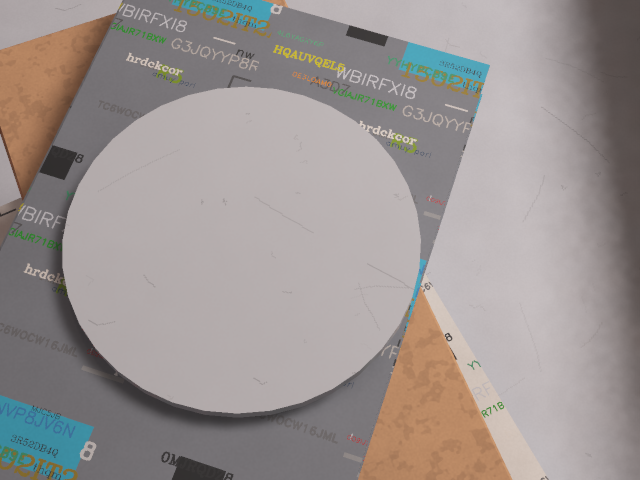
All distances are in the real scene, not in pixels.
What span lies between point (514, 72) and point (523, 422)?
0.16 metres

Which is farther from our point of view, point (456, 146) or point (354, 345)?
point (456, 146)

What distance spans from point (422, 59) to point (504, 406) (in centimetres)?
14.2

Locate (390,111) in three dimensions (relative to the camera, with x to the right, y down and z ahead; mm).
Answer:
(21, -39, 349)

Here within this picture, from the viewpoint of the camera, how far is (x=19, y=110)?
36.8 centimetres

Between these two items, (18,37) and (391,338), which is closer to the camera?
(391,338)

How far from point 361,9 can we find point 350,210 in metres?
0.21

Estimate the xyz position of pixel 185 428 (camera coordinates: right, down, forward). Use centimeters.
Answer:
(-3.6, 5.0, 30.7)

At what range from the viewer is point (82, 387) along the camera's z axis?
312 millimetres

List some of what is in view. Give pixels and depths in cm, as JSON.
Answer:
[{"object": "coaster", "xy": [241, 251], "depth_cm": 32.4}]

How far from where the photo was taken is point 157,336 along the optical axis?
31.4 cm

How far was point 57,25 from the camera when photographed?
0.52 m

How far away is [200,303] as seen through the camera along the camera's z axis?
318 mm

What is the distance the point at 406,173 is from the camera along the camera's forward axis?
34.0cm

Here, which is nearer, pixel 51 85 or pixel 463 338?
pixel 51 85

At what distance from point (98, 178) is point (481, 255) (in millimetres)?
190

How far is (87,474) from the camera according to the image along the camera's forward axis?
0.30 m

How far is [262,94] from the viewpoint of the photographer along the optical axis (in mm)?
346
